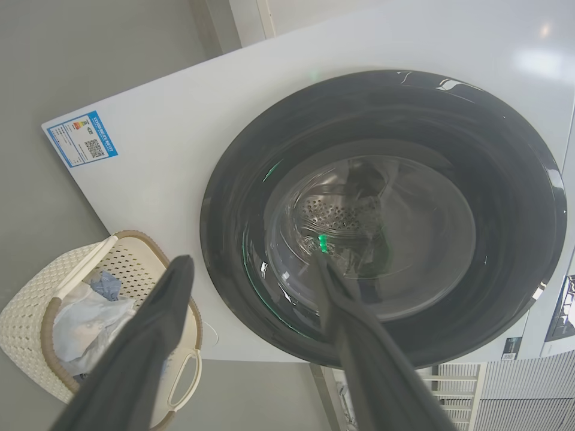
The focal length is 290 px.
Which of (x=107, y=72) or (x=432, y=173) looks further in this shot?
(x=107, y=72)

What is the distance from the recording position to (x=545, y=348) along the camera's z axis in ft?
1.697

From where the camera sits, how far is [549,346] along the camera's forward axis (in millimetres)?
515

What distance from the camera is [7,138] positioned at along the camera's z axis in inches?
14.10

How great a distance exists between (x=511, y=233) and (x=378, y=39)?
0.901ft

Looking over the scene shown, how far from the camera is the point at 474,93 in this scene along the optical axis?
30.2 centimetres

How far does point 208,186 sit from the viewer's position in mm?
382

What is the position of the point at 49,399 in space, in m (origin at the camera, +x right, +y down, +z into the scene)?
(-0.331, 0.259, 0.378)

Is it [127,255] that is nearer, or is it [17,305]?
[17,305]

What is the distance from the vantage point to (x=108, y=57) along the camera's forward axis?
542mm

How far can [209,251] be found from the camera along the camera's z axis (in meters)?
0.426

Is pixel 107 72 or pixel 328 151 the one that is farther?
pixel 107 72

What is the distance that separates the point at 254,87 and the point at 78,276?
305 millimetres

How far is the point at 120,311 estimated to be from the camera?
0.422 meters

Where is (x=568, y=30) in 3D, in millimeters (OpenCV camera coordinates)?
(256, -169, 275)

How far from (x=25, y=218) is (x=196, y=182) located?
24.5 centimetres

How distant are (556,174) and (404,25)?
22.1cm

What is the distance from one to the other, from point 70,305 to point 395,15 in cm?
51.8

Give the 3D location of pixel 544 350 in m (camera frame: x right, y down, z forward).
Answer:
(0.426, 0.224, 0.521)

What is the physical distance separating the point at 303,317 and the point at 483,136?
359 millimetres

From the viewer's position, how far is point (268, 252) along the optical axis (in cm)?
46.2
